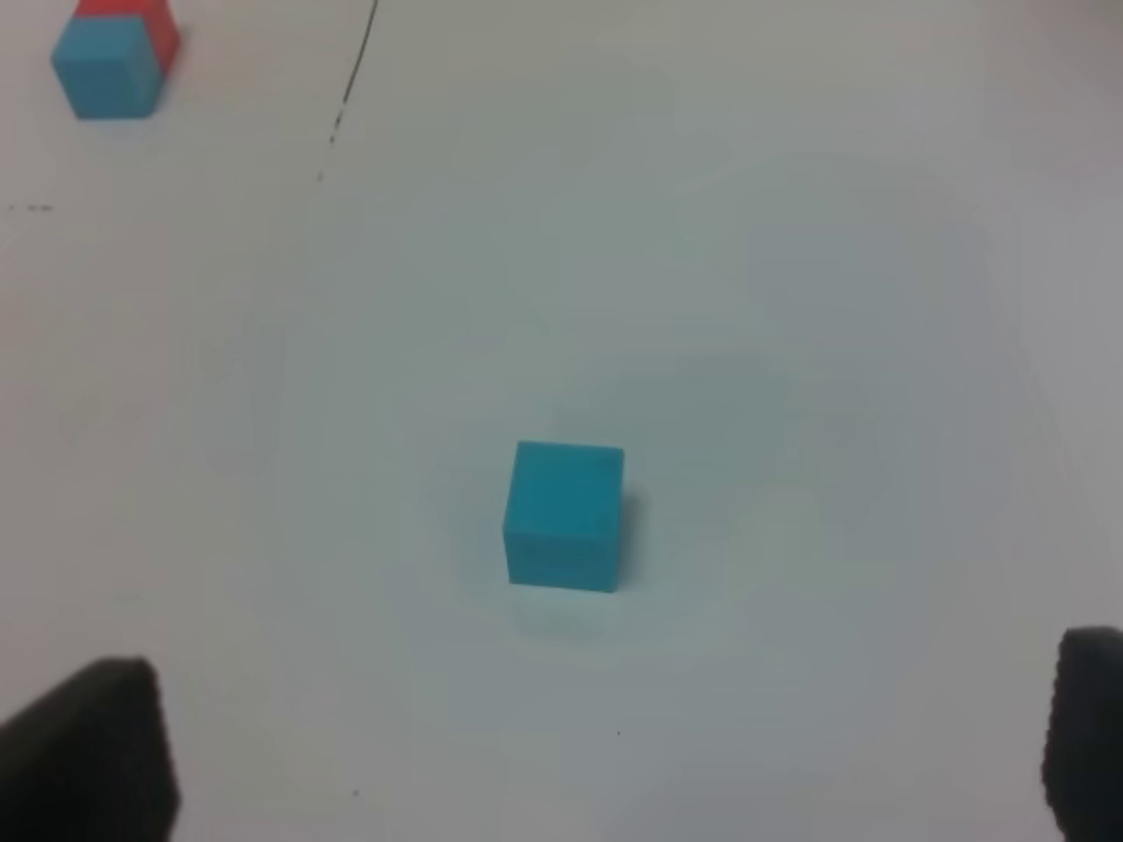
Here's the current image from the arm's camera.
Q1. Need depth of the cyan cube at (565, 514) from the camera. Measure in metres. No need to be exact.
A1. 0.40

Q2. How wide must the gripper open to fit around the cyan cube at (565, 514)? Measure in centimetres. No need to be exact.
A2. 4

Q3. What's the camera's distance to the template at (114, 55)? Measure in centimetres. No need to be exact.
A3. 59

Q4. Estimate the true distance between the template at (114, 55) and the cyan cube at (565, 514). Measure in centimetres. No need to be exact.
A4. 39

